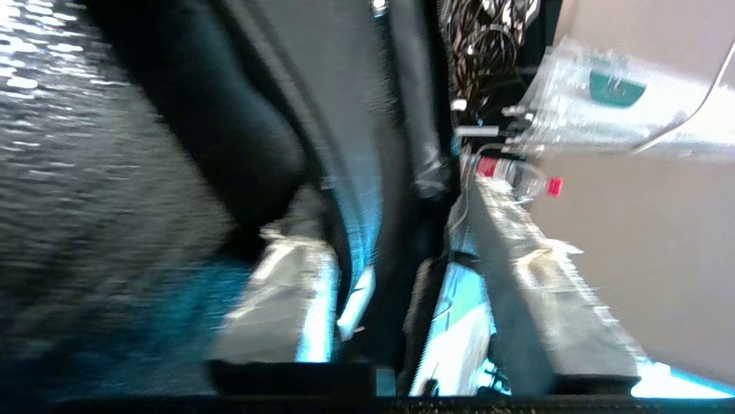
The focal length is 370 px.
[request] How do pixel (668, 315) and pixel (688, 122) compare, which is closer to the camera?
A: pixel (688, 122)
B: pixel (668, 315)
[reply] A
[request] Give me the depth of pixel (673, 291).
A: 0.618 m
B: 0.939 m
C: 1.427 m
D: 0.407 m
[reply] A
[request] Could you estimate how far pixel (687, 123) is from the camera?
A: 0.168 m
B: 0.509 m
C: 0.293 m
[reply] B
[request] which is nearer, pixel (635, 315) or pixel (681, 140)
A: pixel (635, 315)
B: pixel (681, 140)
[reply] B
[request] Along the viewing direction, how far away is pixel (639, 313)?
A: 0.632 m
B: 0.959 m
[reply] A
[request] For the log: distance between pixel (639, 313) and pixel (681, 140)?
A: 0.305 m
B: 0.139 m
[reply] A
